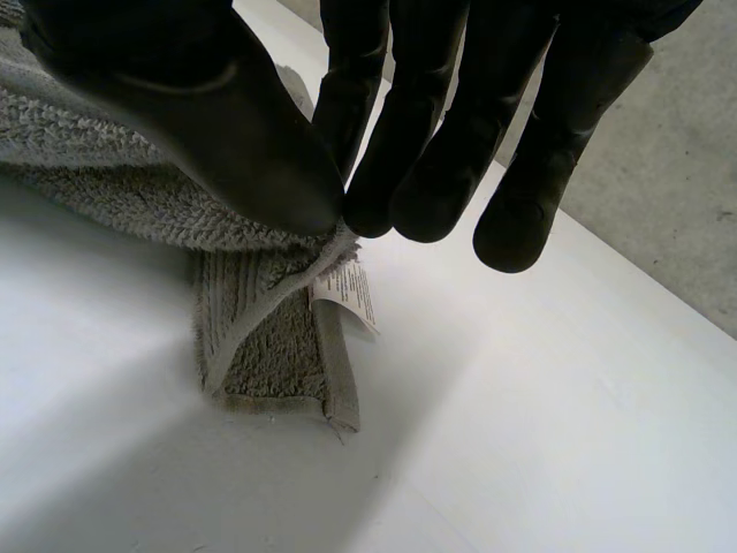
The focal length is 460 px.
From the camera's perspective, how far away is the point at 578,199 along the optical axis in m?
0.611

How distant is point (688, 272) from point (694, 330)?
85 millimetres

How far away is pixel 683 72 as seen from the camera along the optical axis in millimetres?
516

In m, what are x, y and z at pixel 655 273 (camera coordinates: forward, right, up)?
(0.586, 0.379, -0.001)

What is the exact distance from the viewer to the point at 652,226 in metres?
0.574

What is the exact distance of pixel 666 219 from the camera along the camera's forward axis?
56.4 cm

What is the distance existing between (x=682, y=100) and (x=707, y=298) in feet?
0.800

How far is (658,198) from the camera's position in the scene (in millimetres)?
563

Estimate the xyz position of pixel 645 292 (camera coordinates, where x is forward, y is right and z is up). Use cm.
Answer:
(53.3, 33.3, -2.3)

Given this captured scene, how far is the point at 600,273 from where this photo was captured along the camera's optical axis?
0.512m

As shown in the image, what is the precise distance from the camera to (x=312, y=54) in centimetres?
66.7

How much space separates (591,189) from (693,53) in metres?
0.180

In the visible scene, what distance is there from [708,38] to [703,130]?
0.098m

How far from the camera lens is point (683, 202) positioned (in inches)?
21.64

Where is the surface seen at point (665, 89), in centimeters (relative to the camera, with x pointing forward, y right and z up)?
(53.0, 35.4, 21.6)

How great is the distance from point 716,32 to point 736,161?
0.469 feet

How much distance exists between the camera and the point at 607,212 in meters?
0.596

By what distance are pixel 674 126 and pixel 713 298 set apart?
219 mm
